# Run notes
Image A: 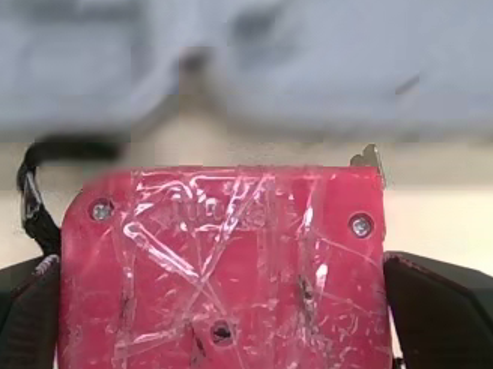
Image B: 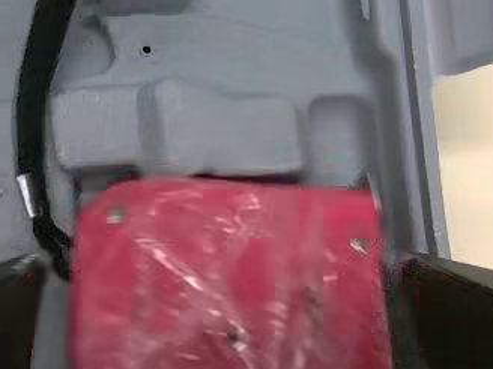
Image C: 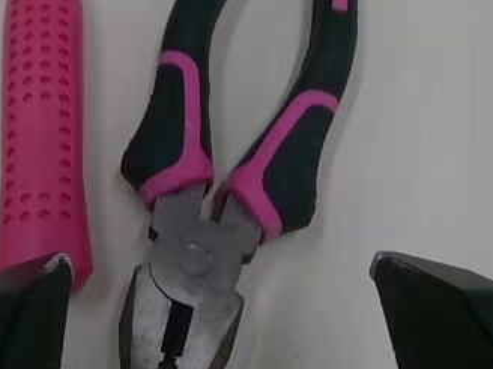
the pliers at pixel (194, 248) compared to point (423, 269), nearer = point (423, 269)
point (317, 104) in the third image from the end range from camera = 6in
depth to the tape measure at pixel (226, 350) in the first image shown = 4in
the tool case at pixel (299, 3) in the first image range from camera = 6in
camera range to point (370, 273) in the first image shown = 4in
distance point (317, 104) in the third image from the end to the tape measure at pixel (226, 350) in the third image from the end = 3in
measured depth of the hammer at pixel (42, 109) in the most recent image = 6in
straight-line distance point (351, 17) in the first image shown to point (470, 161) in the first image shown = 2in
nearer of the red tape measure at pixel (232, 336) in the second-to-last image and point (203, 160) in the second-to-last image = the red tape measure at pixel (232, 336) in the second-to-last image
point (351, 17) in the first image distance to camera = 7in
